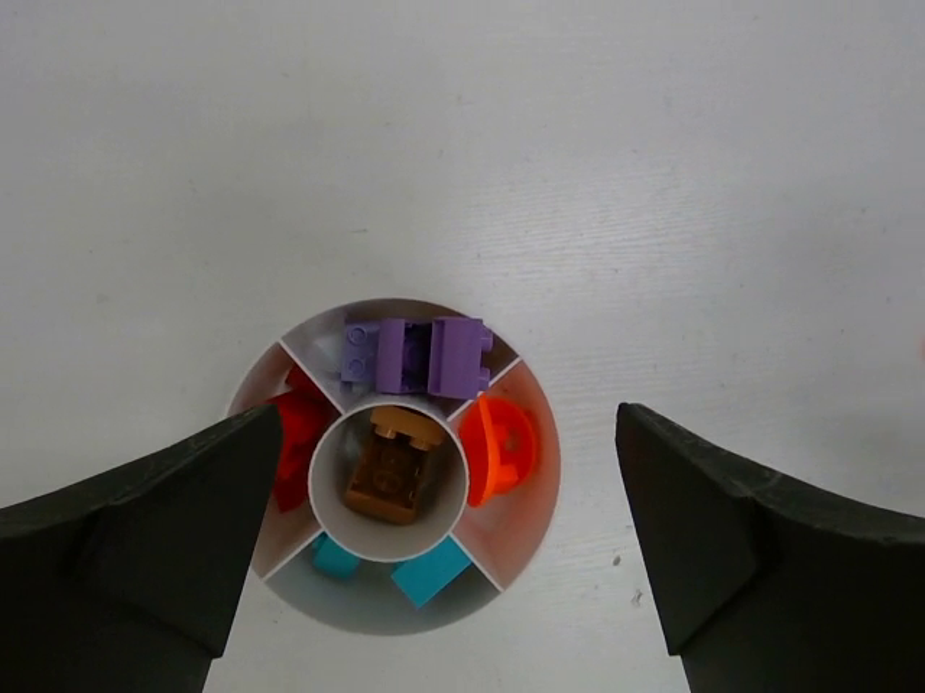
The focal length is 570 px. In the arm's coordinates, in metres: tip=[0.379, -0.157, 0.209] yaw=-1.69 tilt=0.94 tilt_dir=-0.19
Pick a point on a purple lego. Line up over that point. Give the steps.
Purple lego: at (460, 340)
Going straight down, the gripper lands at: (434, 405)
Offset right in the image ≈ 0.010 m
Offset up in the image ≈ 0.025 m
Image right, in the arm's axes = (cos(yaw), sin(yaw)) = (cos(-1.69), sin(-1.69)) = (-0.119, -0.993)
Image up, in the arm's axes = (-sin(yaw), cos(yaw)) = (0.993, -0.119)
Move = offset right * image right + offset up * image up = 0.010 * (-0.119, -0.993) + 0.025 * (0.993, -0.119) = (0.024, -0.013) m
New position = tip + move = (0.379, -0.157) + (0.024, -0.013) = (0.403, -0.170) m
Distance to move = sqrt(0.024^2 + (-0.013)^2) = 0.027 m
Lined up before moving (within 0.02 m)? 0.027 >= 0.02, so no
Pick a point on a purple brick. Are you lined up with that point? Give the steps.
Purple brick: at (402, 352)
Going straight down, the gripper lands at: (434, 405)
Offset right in the image ≈ -0.013 m
Offset up in the image ≈ 0.022 m
Image right, in the arm's axes = (cos(yaw), sin(yaw)) = (cos(-1.69), sin(-1.69)) = (-0.119, -0.993)
Image up, in the arm's axes = (-sin(yaw), cos(yaw)) = (0.993, -0.119)
Move = offset right * image right + offset up * image up = -0.013 * (-0.119, -0.993) + 0.022 * (0.993, -0.119) = (0.023, 0.010) m
New position = tip + move = (0.379, -0.157) + (0.023, 0.010) = (0.402, -0.147) m
Distance to move = sqrt(0.023^2 + 0.010^2) = 0.025 m
Lined up (within 0.02 m)? 0.025 >= 0.02, so no
